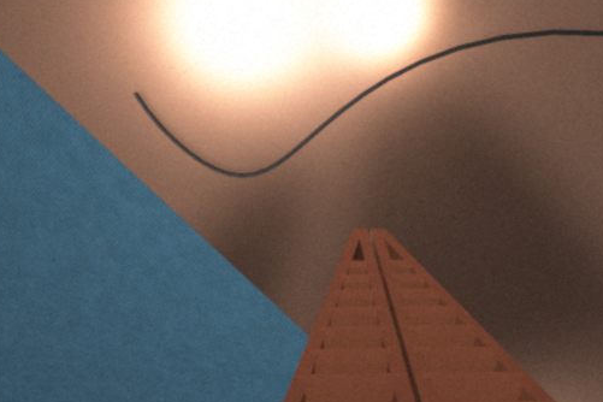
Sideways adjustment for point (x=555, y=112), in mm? Right by 151 millimeters
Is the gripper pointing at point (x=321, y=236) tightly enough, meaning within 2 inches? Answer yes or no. No
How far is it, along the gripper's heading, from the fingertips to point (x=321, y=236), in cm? Approximately 18.8 centimeters
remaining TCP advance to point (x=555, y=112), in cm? Approximately 17.4 centimeters
